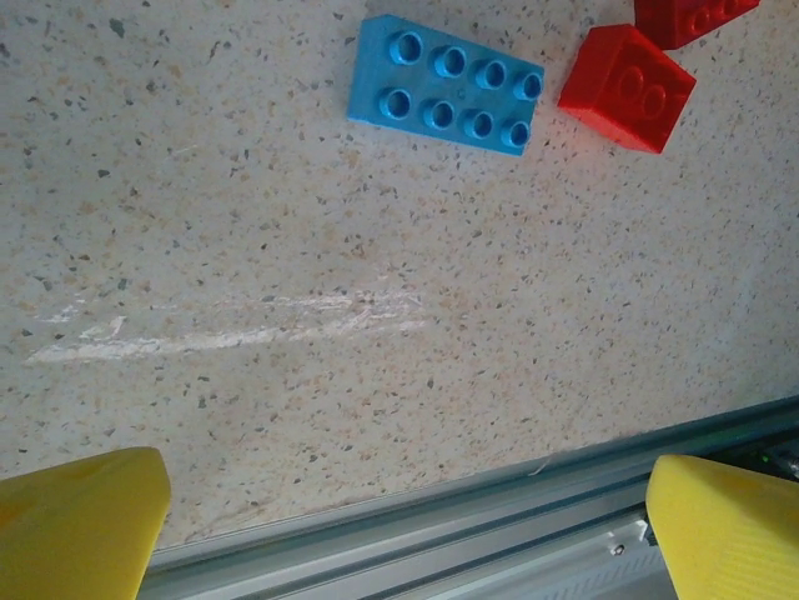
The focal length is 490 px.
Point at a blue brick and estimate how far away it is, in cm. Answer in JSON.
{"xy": [447, 84], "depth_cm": 15.7}
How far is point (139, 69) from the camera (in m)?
0.137
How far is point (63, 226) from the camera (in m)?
0.143
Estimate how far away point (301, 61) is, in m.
0.154
